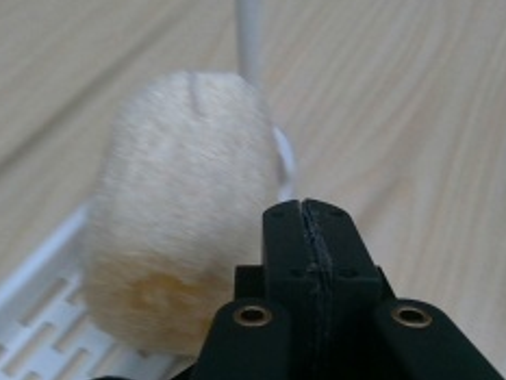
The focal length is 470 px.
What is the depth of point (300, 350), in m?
0.078
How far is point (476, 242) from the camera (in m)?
0.203
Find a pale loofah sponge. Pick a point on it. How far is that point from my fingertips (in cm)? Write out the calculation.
Where the fingertips would meet: pixel (300, 242), depth: about 11.4 cm
Pale loofah sponge: pixel (187, 183), depth: about 14.0 cm
Ahead = object depth - fingertip depth = 14.0 - 11.4 = 2.6 cm
Right of the fingertips: about -3.1 cm
Down from the fingertips: about -1.6 cm
Distance = sqrt(ahead^2 + right^2 + down^2) = sqrt(2.6^2 + (-3.1)^2 + (-1.6)^2) = 4.4 cm
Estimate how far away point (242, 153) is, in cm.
14.9
